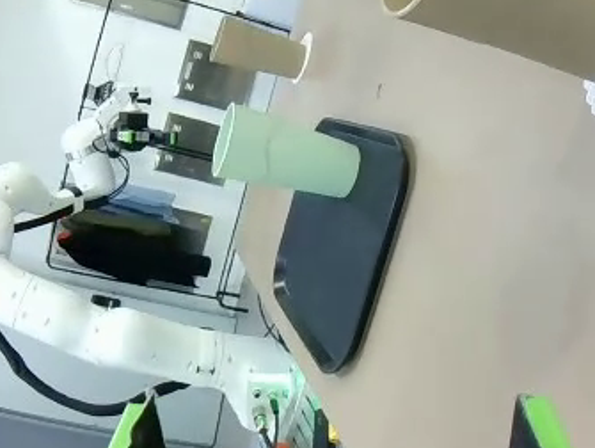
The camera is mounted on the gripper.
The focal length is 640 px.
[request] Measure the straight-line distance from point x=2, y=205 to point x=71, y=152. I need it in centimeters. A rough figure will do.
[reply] 30 centimeters
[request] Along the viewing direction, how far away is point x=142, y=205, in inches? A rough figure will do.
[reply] 171 inches
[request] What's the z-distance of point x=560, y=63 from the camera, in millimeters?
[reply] 324 millimeters
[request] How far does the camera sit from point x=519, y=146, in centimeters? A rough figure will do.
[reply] 45 centimeters
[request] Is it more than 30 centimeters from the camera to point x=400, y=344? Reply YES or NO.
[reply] YES
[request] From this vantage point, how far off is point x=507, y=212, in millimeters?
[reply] 449 millimeters
